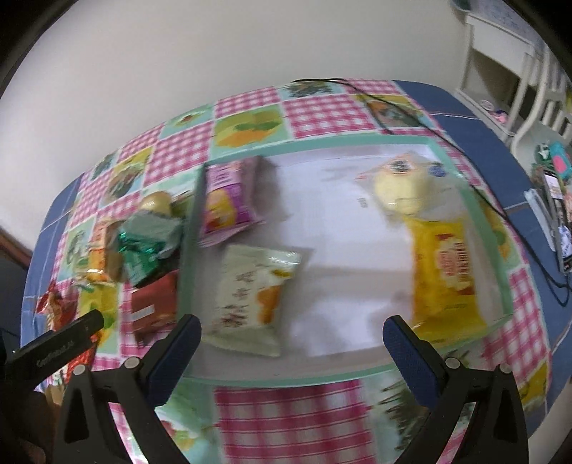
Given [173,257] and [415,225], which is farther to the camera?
[173,257]

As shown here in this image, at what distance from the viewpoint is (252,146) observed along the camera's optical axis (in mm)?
268

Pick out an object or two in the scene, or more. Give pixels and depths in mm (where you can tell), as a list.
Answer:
- black cable (474, 192)
- yellow packet (447, 271): 124 mm
- purple packet (225, 200): 185 mm
- stand (561, 213)
- pale packet (254, 296): 162 mm
- white tray (342, 221): 202 mm

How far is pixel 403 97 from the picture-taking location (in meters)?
0.299

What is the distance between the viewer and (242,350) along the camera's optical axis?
0.153 m

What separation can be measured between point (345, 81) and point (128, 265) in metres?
0.475

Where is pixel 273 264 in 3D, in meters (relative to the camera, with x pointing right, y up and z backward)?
(-0.013, -0.011, -0.178)

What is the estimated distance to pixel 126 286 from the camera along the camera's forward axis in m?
0.207

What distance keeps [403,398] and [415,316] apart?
2.69 inches

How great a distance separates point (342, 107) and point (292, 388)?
1.217 feet

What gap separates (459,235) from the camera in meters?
0.132

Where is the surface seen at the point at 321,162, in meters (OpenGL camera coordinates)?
(0.036, 0.103, -0.239)

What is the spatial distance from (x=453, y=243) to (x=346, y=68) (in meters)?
0.432

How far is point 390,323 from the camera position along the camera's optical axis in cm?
9.4

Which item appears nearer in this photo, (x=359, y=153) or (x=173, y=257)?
(x=173, y=257)

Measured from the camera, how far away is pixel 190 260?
0.603 ft

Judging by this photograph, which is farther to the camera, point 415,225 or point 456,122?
point 456,122

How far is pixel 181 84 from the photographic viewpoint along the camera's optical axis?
0.307 meters
